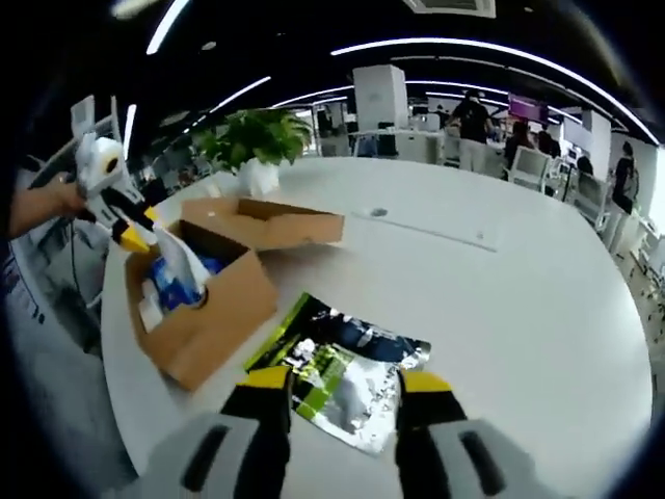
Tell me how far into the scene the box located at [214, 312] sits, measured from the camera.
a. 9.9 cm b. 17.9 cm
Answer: b
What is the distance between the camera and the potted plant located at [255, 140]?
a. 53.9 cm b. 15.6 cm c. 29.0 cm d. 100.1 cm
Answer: a
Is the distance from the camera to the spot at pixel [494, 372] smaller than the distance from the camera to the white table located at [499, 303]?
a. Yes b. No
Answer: a
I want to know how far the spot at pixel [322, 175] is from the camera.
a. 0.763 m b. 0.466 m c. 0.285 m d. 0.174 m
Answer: a
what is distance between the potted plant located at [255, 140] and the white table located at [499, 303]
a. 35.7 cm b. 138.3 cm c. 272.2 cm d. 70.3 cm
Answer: d
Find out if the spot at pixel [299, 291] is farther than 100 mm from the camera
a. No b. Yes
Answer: b
